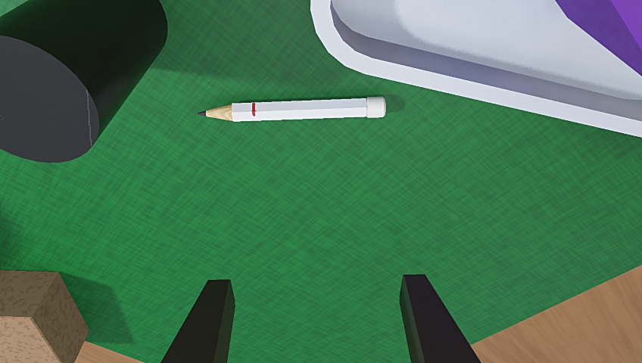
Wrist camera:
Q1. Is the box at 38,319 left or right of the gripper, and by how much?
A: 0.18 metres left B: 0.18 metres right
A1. A: 0.18 metres left

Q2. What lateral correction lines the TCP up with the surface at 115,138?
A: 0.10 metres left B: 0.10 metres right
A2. A: 0.10 metres left

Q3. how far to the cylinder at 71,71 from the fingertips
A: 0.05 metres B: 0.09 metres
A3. B: 0.09 metres

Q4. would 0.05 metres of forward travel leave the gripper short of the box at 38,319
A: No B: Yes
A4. B: Yes

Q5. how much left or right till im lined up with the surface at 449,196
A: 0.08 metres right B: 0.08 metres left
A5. A: 0.08 metres right

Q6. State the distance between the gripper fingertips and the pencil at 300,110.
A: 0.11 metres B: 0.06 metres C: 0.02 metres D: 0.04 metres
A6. A: 0.11 metres

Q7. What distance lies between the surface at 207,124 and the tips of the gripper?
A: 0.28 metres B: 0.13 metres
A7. B: 0.13 metres

